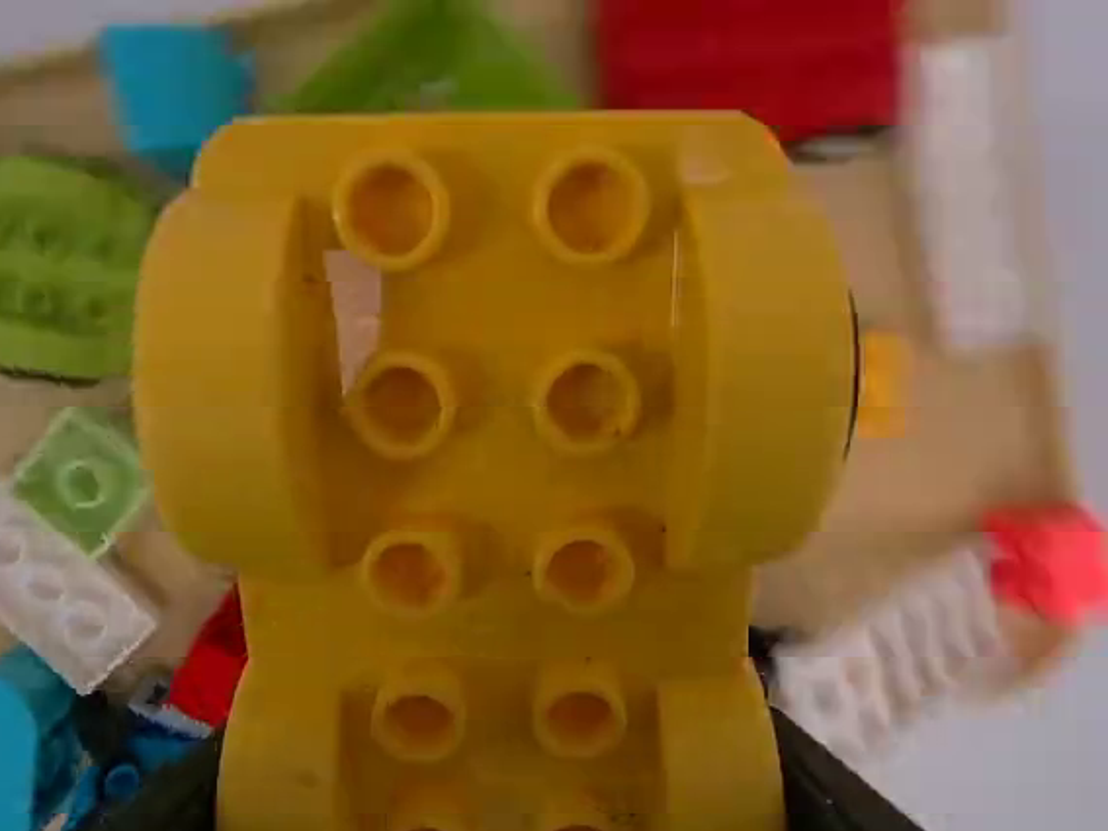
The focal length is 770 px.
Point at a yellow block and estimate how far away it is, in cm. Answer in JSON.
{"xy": [493, 542], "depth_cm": 7.3}
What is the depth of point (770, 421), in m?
0.06
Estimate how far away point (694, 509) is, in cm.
6.5
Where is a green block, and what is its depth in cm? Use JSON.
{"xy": [81, 480], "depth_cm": 21.4}
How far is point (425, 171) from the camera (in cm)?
6.1
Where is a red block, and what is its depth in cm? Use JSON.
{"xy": [809, 67], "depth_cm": 21.8}
